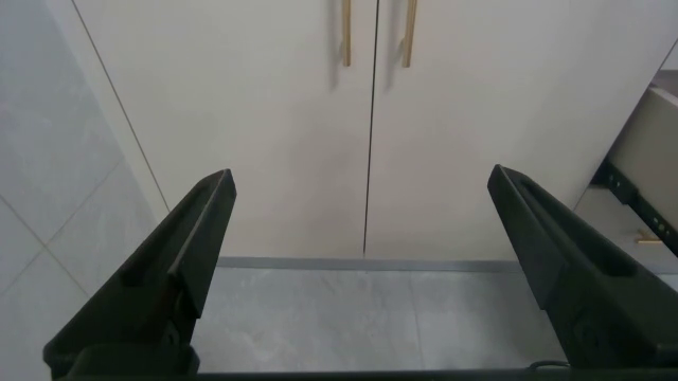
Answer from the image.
1. How much distance separates the camera from the point at (x=622, y=53)?
A: 0.948 m
B: 1.924 m
C: 0.467 m
D: 0.230 m
C
2. Guess how far the cabinet doors at (x=371, y=127) is from the lens.
A: 0.920 m
B: 1.502 m
C: 0.564 m
C
3. Estimate the camera's range to the point at (x=54, y=194).
A: 0.966 m
B: 0.475 m
B
4. How far away does the grey floor at (x=318, y=316) sit from the point where this was shot?
A: 2.728 m
B: 0.805 m
C: 1.482 m
D: 5.022 m
B
